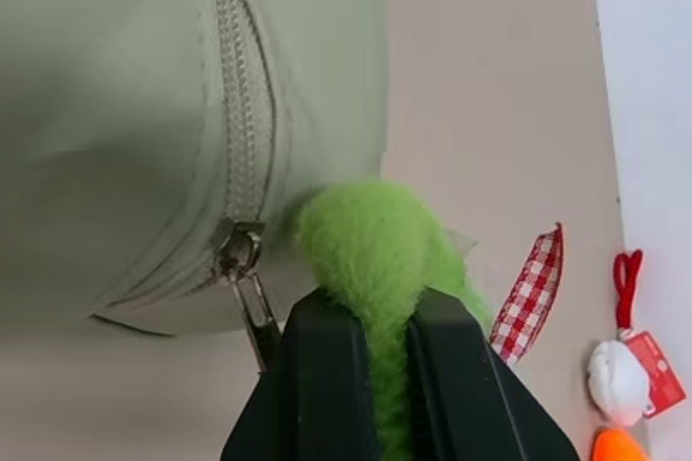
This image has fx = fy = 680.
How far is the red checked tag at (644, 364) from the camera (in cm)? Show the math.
Physical size ≈ 6.4 cm
Opposite edges: (630, 336), (666, 408)
Apparent size = √((666 - 630)² + (408 - 336)²) = 80 px
Distance = focal length · physical size / apparent size = 680 · 6.4 / 80 = 54.4 cm
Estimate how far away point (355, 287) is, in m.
0.081
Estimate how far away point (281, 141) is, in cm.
9.3
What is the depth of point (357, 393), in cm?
6.8
